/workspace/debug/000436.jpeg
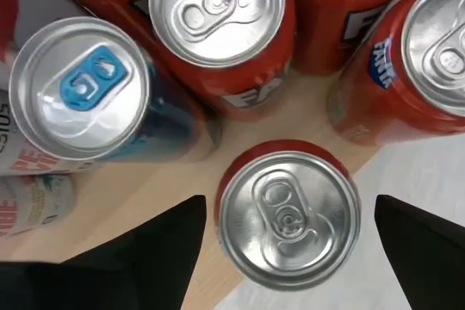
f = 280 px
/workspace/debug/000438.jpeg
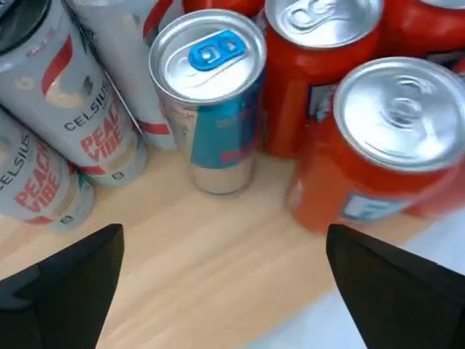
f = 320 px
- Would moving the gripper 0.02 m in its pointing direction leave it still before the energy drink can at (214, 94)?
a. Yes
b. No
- a.
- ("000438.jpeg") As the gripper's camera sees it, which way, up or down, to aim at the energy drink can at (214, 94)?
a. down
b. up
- b.
